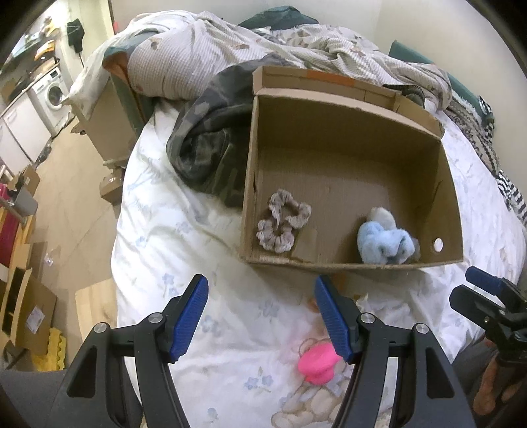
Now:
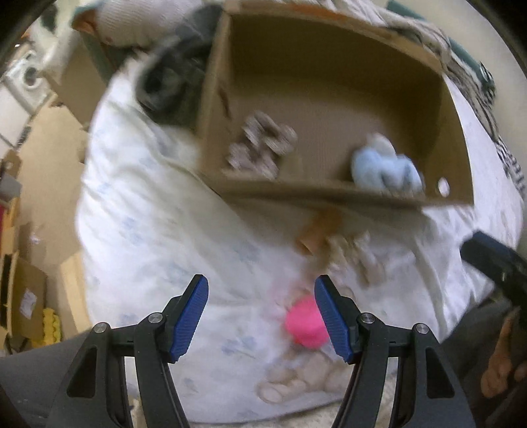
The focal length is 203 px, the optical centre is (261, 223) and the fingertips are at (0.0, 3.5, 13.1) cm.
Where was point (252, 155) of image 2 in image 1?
[275, 230]
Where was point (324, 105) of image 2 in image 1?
[336, 179]
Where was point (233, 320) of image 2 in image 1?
[255, 362]
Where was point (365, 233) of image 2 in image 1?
[365, 295]
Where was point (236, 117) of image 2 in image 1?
[260, 190]
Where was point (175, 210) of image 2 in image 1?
[209, 273]
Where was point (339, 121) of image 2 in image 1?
[348, 194]
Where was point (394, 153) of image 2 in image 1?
[394, 223]
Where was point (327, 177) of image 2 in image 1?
[336, 250]
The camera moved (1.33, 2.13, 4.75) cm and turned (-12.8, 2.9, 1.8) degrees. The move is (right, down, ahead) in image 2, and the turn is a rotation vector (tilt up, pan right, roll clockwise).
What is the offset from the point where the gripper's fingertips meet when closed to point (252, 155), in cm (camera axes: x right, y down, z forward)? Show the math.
Same point in image 1: (275, 230)
Lens distortion: too large to triangulate
Depth by eye ≈ 20.3 cm
Right of the camera ≈ -1.0 cm
Down from the camera ≈ -7.1 cm
Offset = (right, down, depth) - fingertips = (-1.0, -7.1, 20.3) - (0.0, 3.5, 13.1) = (-1.0, -10.6, 7.2) cm
Between the fingers? no
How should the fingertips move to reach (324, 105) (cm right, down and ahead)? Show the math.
Same point in image 1: (336, 179)
Lens distortion: too large to triangulate
Depth by eye ≈ 22.2 cm
Right of the camera ≈ 8.2 cm
Down from the camera ≈ -15.4 cm
Offset = (right, down, depth) - fingertips = (8.2, -15.4, 22.2) - (0.0, 3.5, 13.1) = (8.2, -18.9, 9.1) cm
Between the fingers? no
